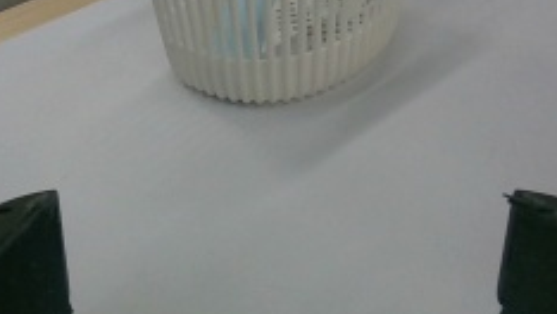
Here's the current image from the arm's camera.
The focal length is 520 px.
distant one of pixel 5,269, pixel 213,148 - pixel 213,148
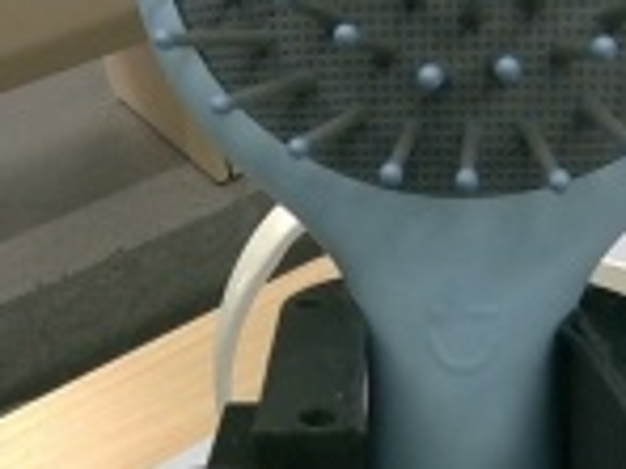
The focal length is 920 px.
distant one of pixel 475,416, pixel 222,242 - pixel 222,242
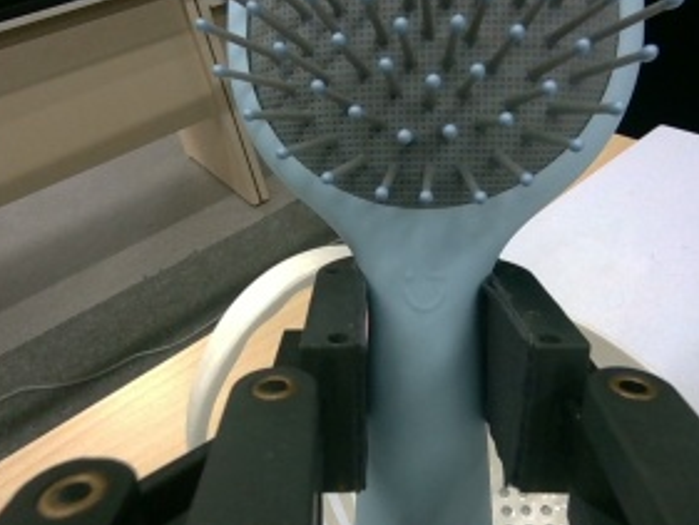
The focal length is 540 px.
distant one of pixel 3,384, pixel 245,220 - pixel 245,220
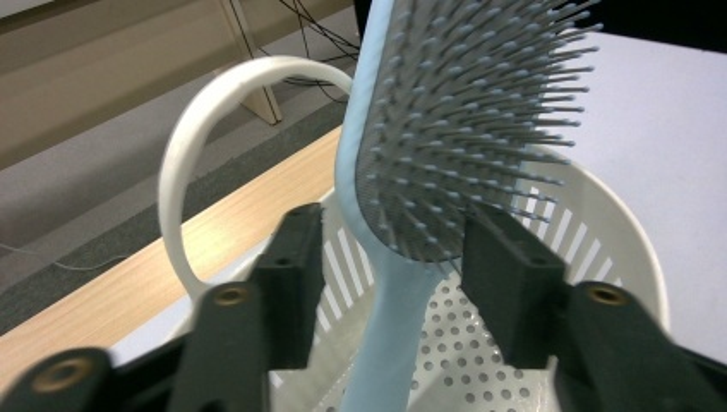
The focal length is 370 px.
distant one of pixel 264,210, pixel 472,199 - pixel 264,210
